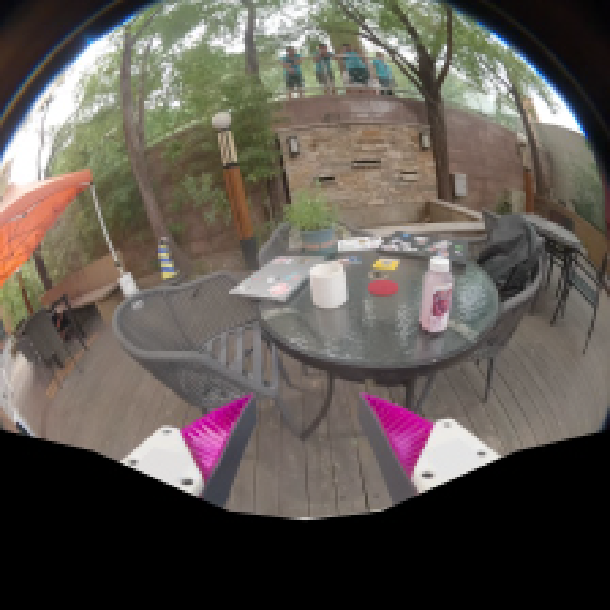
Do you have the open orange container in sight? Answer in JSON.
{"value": false}
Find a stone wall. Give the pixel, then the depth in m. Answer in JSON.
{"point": [355, 151], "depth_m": 3.1}
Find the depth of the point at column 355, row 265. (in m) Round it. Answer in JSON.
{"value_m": 0.8}
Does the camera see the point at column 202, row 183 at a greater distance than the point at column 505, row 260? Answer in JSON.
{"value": true}
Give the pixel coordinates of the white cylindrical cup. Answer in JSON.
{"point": [330, 284]}
